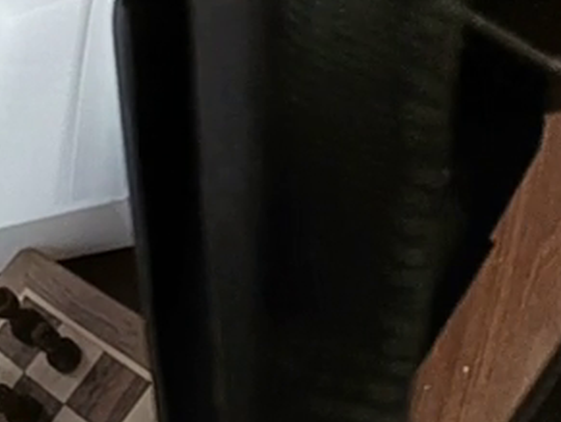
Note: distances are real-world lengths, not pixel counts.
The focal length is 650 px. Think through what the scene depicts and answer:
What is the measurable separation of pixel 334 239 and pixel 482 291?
0.285m

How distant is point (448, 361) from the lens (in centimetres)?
28.1

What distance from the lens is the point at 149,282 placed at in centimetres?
7.8

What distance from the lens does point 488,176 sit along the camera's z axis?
0.309 ft

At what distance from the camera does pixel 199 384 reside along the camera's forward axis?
0.258ft

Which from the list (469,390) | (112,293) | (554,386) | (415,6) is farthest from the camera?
(112,293)

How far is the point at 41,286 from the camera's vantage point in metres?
0.311

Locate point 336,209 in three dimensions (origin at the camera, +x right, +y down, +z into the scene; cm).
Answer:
(0.3, 0.0, 3.1)

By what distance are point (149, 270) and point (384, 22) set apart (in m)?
0.055

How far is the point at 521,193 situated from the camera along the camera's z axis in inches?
12.90

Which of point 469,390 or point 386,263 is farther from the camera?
point 469,390

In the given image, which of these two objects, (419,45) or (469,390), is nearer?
(419,45)

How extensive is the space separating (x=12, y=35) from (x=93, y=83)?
0.124 meters

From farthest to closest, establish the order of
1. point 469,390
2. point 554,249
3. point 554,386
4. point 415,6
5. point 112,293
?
point 112,293 > point 554,249 > point 469,390 > point 554,386 > point 415,6

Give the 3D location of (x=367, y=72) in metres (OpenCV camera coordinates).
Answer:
(0.004, -0.006, 0.029)

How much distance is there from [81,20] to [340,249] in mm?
495

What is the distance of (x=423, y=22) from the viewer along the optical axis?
29 mm

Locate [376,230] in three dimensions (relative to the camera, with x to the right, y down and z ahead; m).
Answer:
(0.005, 0.001, 0.032)

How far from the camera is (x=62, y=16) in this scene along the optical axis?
0.485 metres

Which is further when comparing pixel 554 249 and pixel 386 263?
pixel 554 249

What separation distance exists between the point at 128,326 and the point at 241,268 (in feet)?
0.877

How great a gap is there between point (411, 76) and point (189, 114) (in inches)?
2.03

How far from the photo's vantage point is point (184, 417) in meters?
0.078
